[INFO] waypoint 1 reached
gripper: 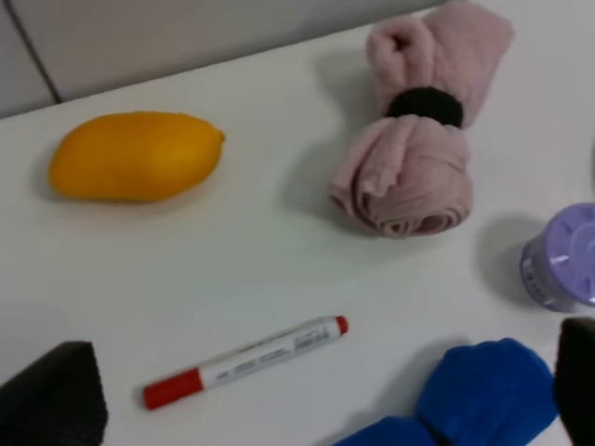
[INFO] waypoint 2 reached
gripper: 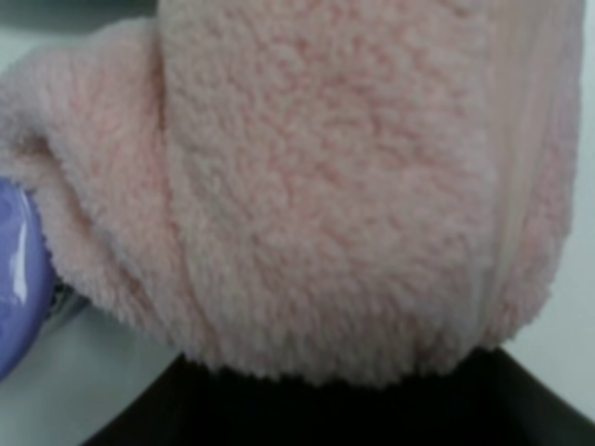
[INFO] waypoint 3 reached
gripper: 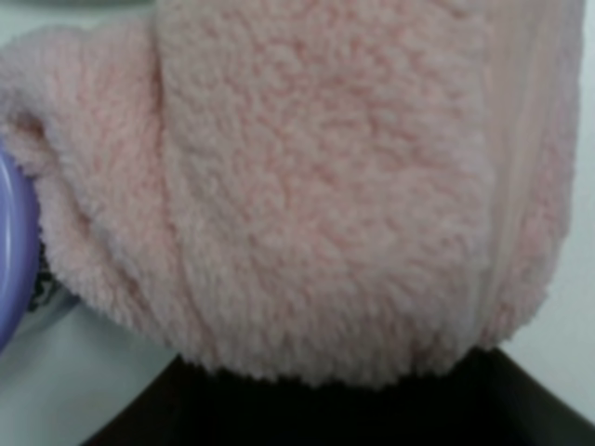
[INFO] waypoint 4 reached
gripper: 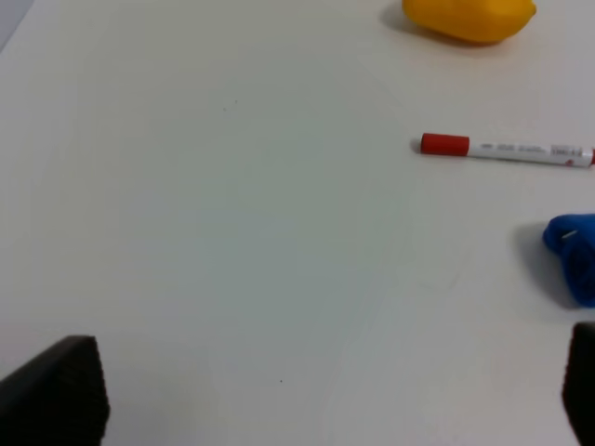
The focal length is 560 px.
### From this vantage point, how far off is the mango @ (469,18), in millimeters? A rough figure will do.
about 518mm

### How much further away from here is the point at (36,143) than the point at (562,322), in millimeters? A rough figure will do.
about 79mm

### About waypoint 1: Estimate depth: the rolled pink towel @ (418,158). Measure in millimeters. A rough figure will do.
about 352mm

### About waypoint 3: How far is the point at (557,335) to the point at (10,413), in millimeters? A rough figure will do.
about 168mm

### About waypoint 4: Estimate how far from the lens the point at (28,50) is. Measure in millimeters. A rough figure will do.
about 522mm

